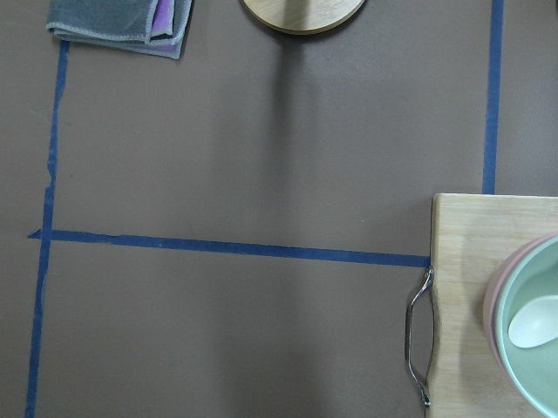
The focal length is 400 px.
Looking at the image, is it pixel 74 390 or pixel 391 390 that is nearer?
pixel 391 390

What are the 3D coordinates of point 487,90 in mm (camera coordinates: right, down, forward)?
(182, -103, 354)

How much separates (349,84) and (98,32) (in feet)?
0.78

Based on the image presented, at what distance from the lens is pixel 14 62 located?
15.62 inches

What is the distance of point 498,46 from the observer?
1.163ft

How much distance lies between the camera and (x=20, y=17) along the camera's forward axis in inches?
15.68

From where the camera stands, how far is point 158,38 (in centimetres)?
37.4

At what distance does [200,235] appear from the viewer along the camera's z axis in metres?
0.37

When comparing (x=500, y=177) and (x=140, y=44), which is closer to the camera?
(x=500, y=177)

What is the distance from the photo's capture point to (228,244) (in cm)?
36.9

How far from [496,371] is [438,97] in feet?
0.77

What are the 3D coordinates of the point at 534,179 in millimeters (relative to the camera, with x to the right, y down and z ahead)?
(220, -24, 347)

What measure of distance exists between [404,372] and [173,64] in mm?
350

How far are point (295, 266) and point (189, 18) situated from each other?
0.25m

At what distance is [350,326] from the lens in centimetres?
35.6

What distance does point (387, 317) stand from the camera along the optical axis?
1.159 feet

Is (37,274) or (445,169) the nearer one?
(445,169)

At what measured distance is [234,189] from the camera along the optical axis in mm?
371

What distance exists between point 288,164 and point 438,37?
0.18 m

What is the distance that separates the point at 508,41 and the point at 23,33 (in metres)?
0.46

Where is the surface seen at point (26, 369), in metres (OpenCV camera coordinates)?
(-0.242, 0.155, 0.382)
